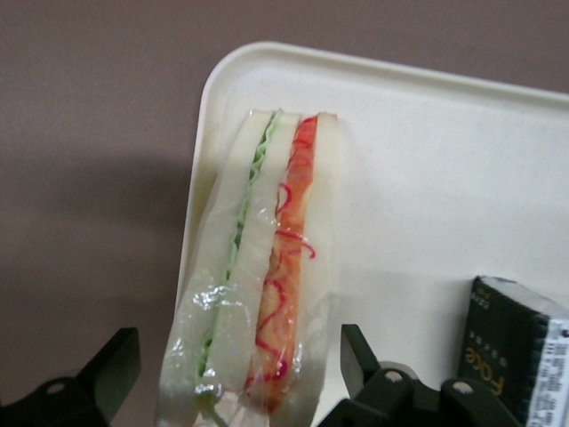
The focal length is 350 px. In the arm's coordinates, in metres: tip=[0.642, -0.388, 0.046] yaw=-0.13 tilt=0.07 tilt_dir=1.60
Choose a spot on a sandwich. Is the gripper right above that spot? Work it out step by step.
Sandwich: at (267, 294)
Going straight down, the gripper lands at: (261, 328)
Error right in the picture ≈ 0.006 m
Error up in the picture ≈ 0.030 m
Picture right, in the arm's axes = (cos(yaw), sin(yaw)) = (cos(-0.13), sin(-0.13)) = (0.992, -0.130)
Picture up, in the arm's axes = (-sin(yaw), cos(yaw)) = (0.130, 0.992)
Move = error right × picture right + error up × picture up = 0.006 × (0.992, -0.130) + 0.030 × (0.130, 0.992) = (0.010, 0.029) m
New position = tip + move = (0.642, -0.388) + (0.010, 0.029) = (0.652, -0.359) m
Length of the move = √(0.010² + 0.029²) = 0.031 m
Lined up (within 0.02 m)? 0.031 ≥ 0.02, so no
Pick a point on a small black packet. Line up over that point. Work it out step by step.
Small black packet: at (511, 356)
Going straight down, the gripper lands at: (261, 328)
Error right in the picture ≈ 0.117 m
Error up in the picture ≈ -0.012 m
Picture right, in the arm's axes = (cos(yaw), sin(yaw)) = (cos(-0.13), sin(-0.13)) = (0.992, -0.130)
Picture up, in the arm's axes = (-sin(yaw), cos(yaw)) = (0.130, 0.992)
Move = error right × picture right + error up × picture up = 0.117 × (0.992, -0.130) + (-0.012) × (0.130, 0.992) = (0.115, -0.027) m
New position = tip + move = (0.642, -0.388) + (0.115, -0.027) = (0.757, -0.415) m
Length of the move = √(0.115² + (-0.027)²) = 0.118 m
Lined up before moving (within 0.02 m)? 0.118 ≥ 0.02, so no
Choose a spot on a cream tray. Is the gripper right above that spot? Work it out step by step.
Cream tray: at (427, 178)
Going straight down, the gripper lands at: (261, 328)
Error right in the picture ≈ 0.091 m
Error up in the picture ≈ 0.071 m
Picture right, in the arm's axes = (cos(yaw), sin(yaw)) = (cos(-0.13), sin(-0.13)) = (0.992, -0.130)
Picture up, in the arm's axes = (-sin(yaw), cos(yaw)) = (0.130, 0.992)
Move = error right × picture right + error up × picture up = 0.091 × (0.992, -0.130) + 0.071 × (0.130, 0.992) = (0.100, 0.059) m
New position = tip + move = (0.642, -0.388) + (0.100, 0.059) = (0.742, -0.329) m
Length of the move = √(0.100² + 0.059²) = 0.116 m
Lined up (within 0.02 m)? 0.116 ≥ 0.02, so no
